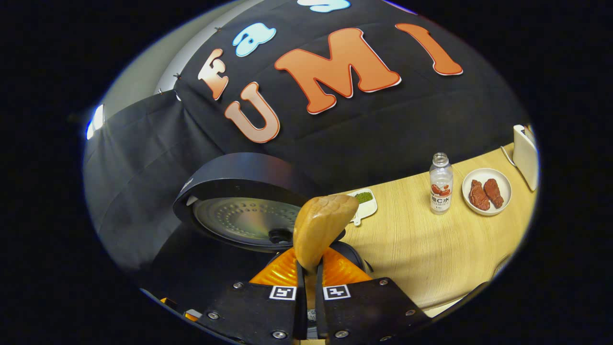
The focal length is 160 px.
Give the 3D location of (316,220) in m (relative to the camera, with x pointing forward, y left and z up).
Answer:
(0.085, -0.005, -0.030)

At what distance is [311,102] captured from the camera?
1.634 feet

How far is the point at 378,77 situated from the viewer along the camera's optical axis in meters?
0.355

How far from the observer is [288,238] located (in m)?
0.225

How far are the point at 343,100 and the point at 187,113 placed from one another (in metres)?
0.830

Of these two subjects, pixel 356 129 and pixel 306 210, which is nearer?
pixel 306 210

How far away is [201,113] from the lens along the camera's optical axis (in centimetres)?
60.6

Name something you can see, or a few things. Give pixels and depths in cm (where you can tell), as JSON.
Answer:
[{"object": "lid", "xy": [244, 215], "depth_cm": 18.9}, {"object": "small bottle", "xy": [440, 184]}]

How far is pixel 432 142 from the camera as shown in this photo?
40.9 centimetres

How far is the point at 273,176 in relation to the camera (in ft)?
0.408

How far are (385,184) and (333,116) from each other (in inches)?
14.51

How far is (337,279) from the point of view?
0.079 m

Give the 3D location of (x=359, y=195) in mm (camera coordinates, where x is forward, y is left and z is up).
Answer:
(581, -207, -91)

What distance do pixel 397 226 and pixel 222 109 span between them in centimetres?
91.6

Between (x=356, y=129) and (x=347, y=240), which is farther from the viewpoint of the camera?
(x=356, y=129)

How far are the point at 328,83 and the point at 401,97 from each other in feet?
0.828

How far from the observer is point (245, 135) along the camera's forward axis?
0.701 meters

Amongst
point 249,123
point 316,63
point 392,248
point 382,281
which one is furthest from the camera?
point 249,123
